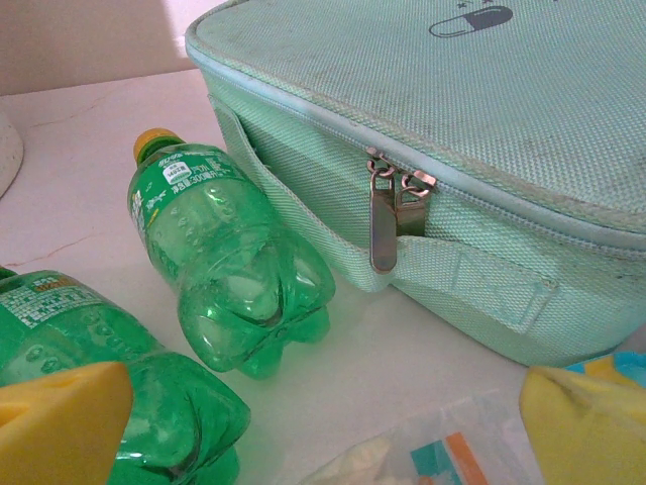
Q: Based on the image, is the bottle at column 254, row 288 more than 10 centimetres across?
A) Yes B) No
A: B
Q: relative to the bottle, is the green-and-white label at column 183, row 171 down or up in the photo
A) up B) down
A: A
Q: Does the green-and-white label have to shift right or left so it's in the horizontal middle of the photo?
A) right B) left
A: A
